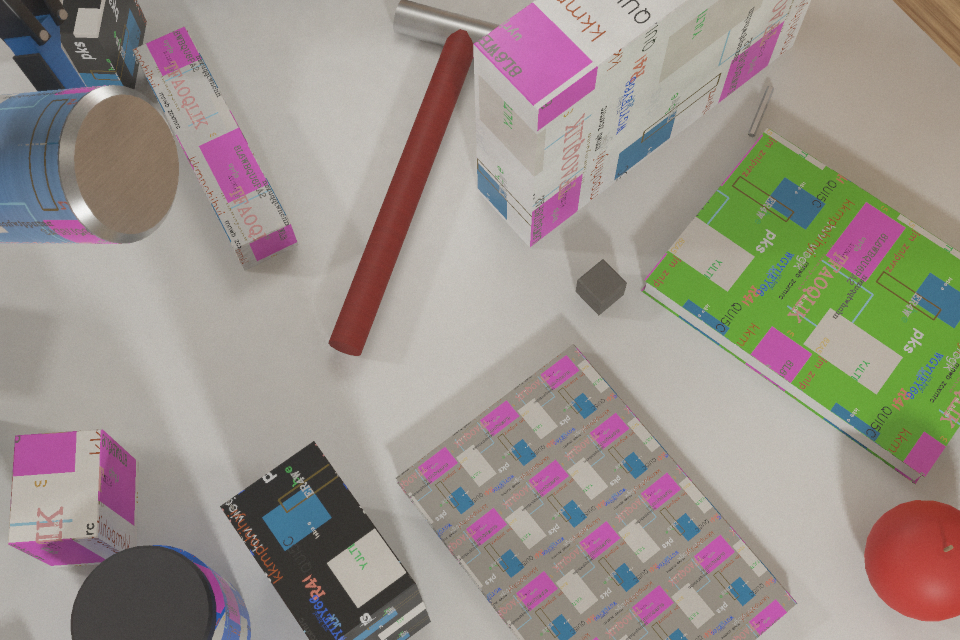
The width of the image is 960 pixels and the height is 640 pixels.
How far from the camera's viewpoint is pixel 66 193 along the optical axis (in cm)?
48.8

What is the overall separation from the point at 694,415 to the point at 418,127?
0.29 meters

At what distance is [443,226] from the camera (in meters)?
0.91

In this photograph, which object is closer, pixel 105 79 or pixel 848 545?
pixel 848 545

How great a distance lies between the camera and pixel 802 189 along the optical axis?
89.1 cm

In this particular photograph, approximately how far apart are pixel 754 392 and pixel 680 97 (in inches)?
8.50

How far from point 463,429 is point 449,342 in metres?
0.07

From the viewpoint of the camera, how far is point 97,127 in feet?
1.62

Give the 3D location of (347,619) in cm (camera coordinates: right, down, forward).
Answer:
(-7.0, 15.9, 64.8)

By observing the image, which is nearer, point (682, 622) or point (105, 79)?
point (682, 622)

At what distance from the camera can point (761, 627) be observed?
786 millimetres

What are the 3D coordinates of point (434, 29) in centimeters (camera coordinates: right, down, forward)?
(-3.5, -22.4, 94.2)

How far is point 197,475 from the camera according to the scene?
84.2 centimetres

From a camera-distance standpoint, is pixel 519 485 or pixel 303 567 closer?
pixel 303 567

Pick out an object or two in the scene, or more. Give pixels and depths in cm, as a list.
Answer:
- box (104, 40): 87.9 cm

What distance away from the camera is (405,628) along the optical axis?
0.76m

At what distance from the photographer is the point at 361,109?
0.94 meters

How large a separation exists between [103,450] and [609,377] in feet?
1.13
